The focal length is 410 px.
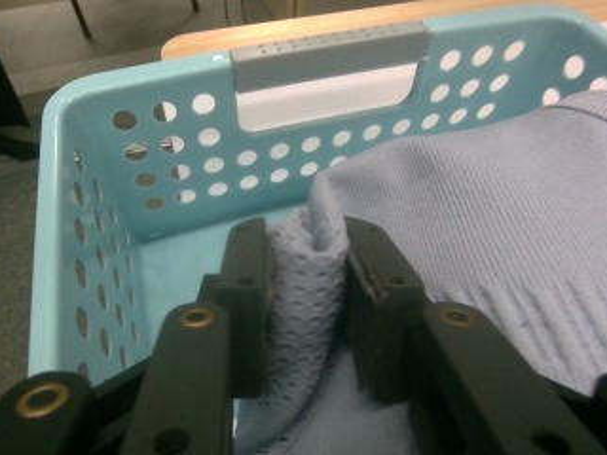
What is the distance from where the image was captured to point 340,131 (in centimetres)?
19.0

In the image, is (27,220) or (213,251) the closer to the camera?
(213,251)

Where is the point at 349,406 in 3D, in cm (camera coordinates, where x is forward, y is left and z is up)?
(8.9, -1.0, -3.8)

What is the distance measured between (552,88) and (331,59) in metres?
0.103

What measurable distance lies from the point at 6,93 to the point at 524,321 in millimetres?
1159

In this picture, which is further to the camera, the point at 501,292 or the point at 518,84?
the point at 518,84

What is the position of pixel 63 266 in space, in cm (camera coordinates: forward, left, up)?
(10.3, 6.4, -1.0)

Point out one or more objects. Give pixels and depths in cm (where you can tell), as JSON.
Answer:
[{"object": "basket wall", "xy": [175, 154], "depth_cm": 16.8}, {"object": "garment", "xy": [509, 211]}]

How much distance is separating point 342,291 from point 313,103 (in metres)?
0.190

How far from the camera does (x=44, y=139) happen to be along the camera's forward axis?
0.124m

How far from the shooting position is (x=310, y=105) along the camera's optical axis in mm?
258

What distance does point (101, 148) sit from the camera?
0.151 meters

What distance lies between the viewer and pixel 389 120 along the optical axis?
195 millimetres

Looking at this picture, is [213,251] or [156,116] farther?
[213,251]

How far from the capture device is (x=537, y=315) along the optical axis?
9.9 centimetres

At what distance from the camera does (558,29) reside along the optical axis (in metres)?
0.181

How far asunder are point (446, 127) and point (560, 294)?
0.419 feet

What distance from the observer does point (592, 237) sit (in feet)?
0.380
